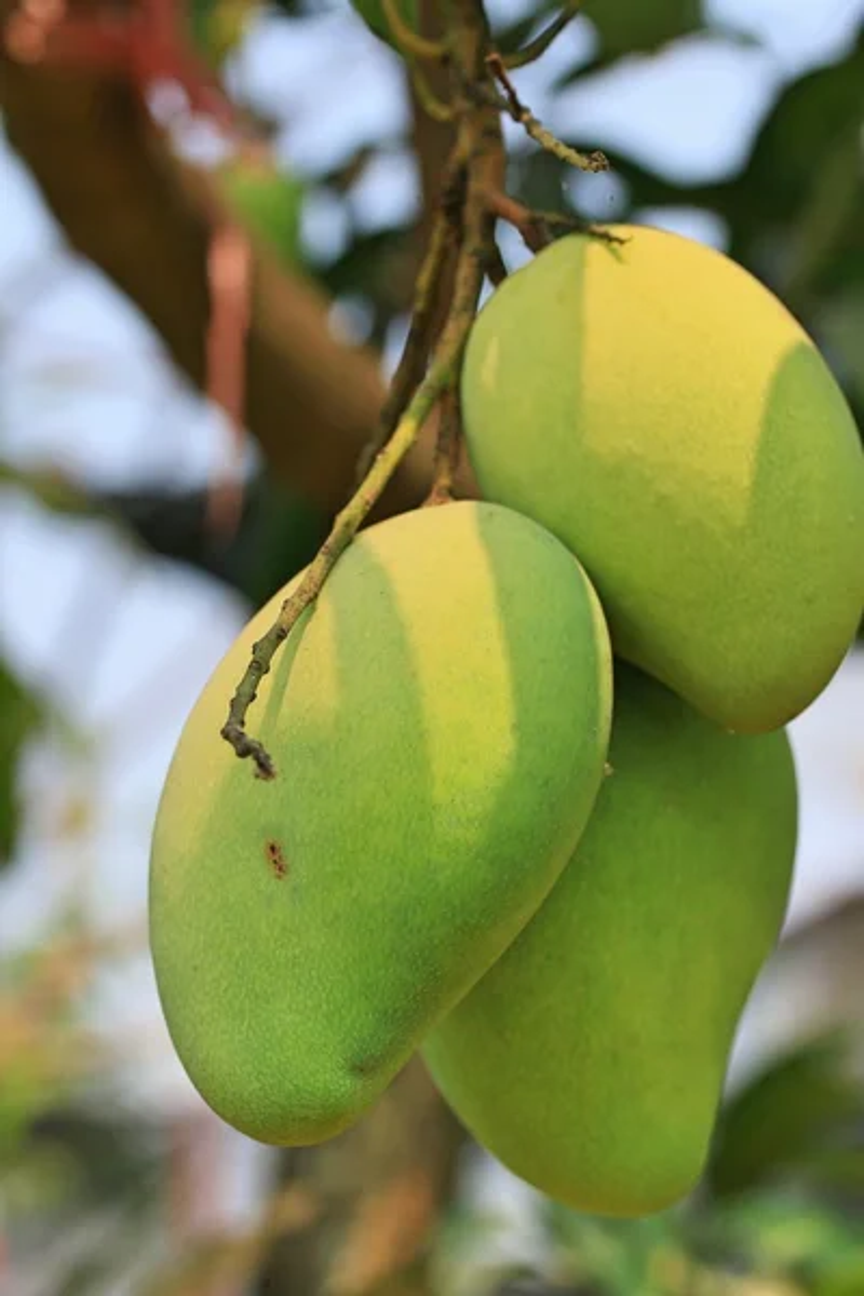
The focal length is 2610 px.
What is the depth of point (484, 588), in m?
0.470
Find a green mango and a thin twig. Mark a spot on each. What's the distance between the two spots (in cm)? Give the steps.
Green mango: pixel (374, 815), depth ≈ 44.6 cm
Thin twig: pixel (361, 495), depth ≈ 48.5 cm
Difference across the image ≈ 5.7 cm
Depth difference = 48.5 − 44.6 = 3.9 cm
Distance = √(difference across the image² + depth difference²) = √(5.7² + 3.9²) = 6.9 cm
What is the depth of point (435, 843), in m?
0.447
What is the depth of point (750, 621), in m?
0.485
